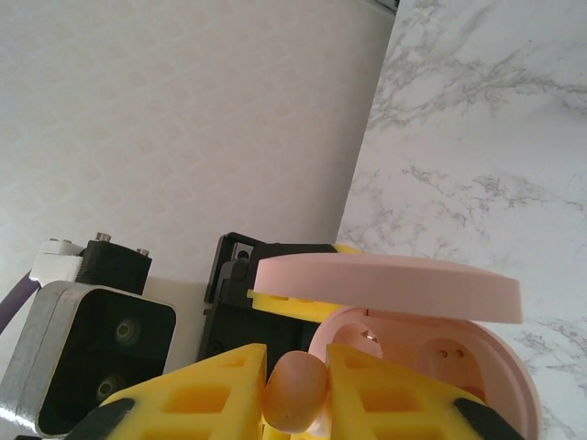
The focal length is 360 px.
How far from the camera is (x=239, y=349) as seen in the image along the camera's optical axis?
85mm

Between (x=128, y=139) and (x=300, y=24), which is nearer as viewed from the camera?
(x=128, y=139)

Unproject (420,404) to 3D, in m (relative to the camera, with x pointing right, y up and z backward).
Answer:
(0.023, -0.034, -0.065)

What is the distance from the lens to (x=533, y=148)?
1.289 ft

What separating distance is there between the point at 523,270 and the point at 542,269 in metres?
0.019

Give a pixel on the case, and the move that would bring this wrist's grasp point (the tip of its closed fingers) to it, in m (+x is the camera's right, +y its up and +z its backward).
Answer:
(440, 353), offset (0.036, 0.002, 0.004)

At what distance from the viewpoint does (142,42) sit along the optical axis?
58.3 cm

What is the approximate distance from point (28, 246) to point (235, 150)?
1.218ft

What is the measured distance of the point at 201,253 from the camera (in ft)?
2.221

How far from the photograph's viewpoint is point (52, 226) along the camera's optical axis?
572 millimetres

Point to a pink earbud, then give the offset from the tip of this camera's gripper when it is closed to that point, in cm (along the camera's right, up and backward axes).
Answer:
(295, 393), offset (-0.1, -0.3, 1.4)

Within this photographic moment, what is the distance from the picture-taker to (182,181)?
2.104ft

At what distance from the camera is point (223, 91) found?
64.7 centimetres

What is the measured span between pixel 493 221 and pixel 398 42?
413 millimetres

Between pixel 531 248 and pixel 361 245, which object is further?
pixel 361 245

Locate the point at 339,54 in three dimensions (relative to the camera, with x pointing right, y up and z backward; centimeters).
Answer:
(9.1, 33.6, -72.5)

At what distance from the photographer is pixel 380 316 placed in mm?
96

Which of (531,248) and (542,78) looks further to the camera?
(542,78)

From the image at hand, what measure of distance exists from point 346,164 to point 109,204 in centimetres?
46.4
